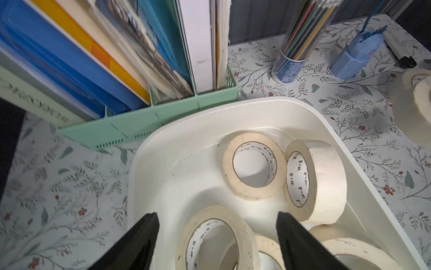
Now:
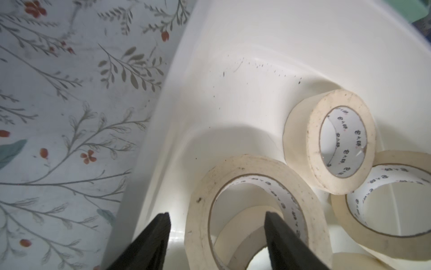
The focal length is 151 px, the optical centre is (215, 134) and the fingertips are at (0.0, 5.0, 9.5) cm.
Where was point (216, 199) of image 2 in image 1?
[188, 251]
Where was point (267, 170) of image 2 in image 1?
[208, 215]
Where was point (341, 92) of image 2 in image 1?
[235, 139]
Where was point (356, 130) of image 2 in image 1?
[264, 147]
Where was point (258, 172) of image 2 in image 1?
[204, 220]
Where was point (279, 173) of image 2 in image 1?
[214, 212]
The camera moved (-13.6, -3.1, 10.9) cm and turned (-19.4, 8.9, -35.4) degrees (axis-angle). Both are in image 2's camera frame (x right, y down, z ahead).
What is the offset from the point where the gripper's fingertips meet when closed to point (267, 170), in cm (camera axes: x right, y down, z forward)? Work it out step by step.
Same point in image 1: (208, 215)
Lens distortion: small
With the camera's turn undone = (208, 215) rotated by (19.4, -8.9, 35.4) degrees = (159, 138)
Disparity in x = 159 − 267 = -108 px
Pixels from centre = 159 − 215 = -56 px
Depth = (focal length × move right − pixels from centre × move ahead) / disparity = (151 × (-13.6) − (-56) × 10.9) / (-108) = (-2053.6 − (-610.4)) / (-108) = -1443.2 / (-108) = 13.4 cm
Right of the camera ≈ 4.6 cm
Down from the camera ≈ 2.9 cm
Offset = (right, down, depth) − fingertips = (4.6, 2.9, 13.4) − (0.0, 5.0, 9.5) = (4.6, -2.1, 3.9) cm
Between the fingers? no
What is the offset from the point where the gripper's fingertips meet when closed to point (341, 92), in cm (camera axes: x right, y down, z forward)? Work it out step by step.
Same point in image 1: (235, 139)
Lens distortion: small
With the camera's turn undone = (235, 139) rotated by (19.4, -8.9, 35.4) degrees = (222, 94)
Disparity in x = 222 − 341 = -119 px
Pixels from centre = 222 − 215 = 7 px
Depth = (focal length × move right − pixels from centre × move ahead) / disparity = (151 × (-13.6) − 7 × 10.9) / (-119) = (-2053.6 − 76.3) / (-119) = -2129.9 / (-119) = 17.9 cm
Right of the camera ≈ 15.0 cm
Down from the camera ≈ -4.6 cm
Offset = (right, down, depth) − fingertips = (15.0, -4.6, 17.9) − (0.0, 5.0, 9.5) = (15.0, -9.6, 8.4) cm
Between the fingers? no
